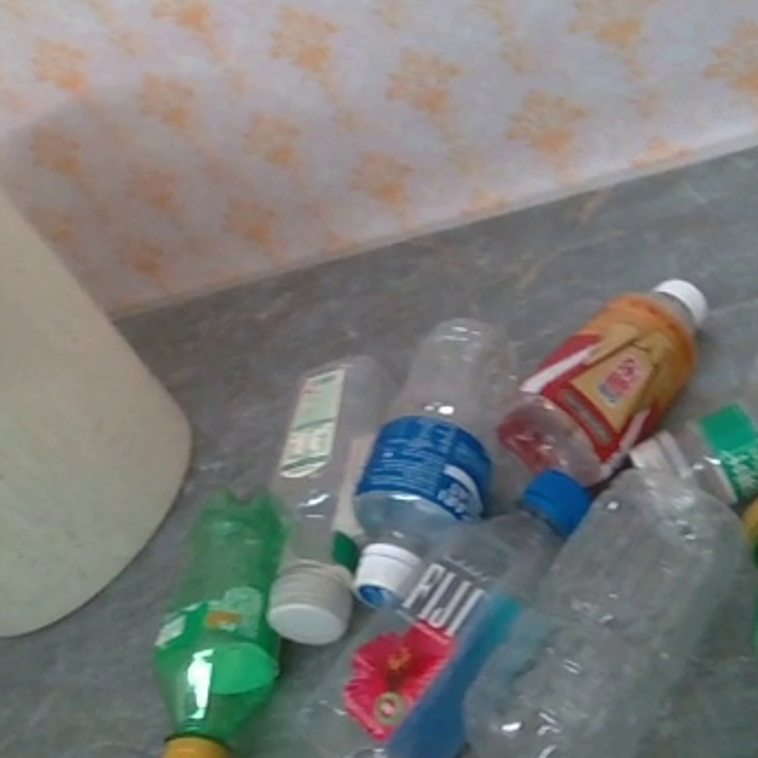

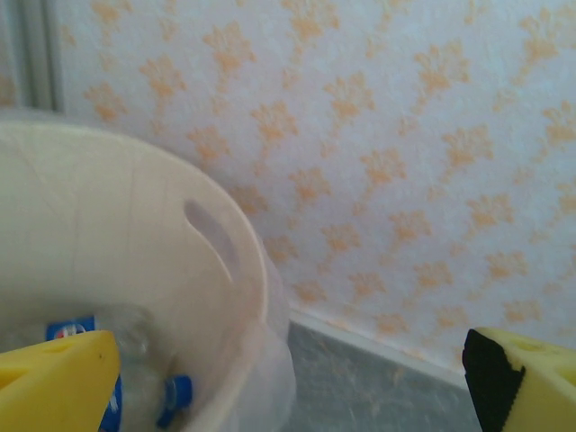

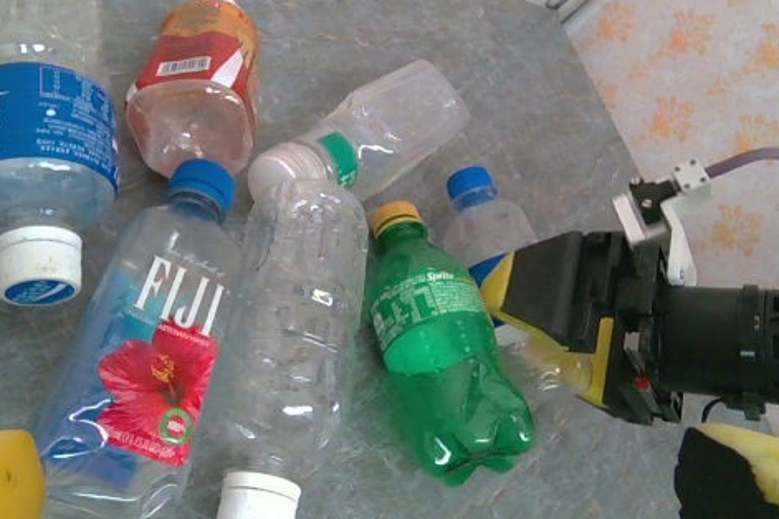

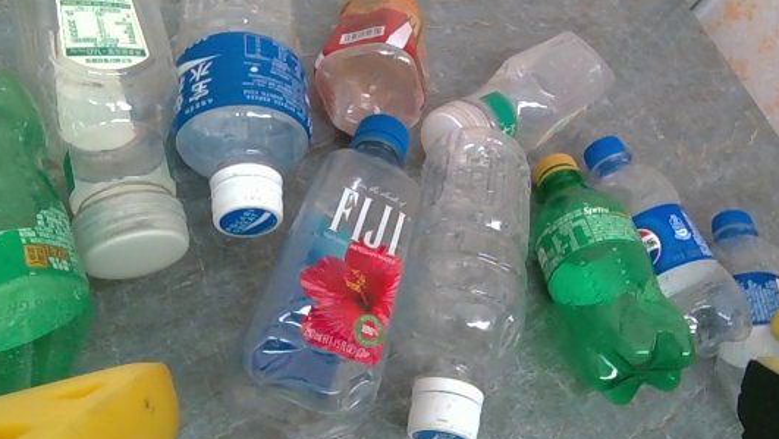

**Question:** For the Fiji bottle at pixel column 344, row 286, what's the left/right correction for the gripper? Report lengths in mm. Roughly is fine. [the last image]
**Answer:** 44 left

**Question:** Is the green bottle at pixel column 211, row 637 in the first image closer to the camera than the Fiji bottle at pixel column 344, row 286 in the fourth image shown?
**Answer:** No.

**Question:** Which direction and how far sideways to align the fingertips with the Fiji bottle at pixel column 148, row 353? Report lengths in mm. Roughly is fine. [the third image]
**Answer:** 75 left

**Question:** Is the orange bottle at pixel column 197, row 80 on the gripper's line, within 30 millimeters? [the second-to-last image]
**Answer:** No.

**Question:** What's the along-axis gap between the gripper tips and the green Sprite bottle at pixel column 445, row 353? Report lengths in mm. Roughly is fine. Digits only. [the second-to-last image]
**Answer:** 195

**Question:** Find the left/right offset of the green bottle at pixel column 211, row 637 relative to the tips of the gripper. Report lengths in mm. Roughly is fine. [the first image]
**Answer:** 79 left

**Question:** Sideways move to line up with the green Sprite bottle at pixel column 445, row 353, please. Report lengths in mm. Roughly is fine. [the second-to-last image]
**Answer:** 45 right

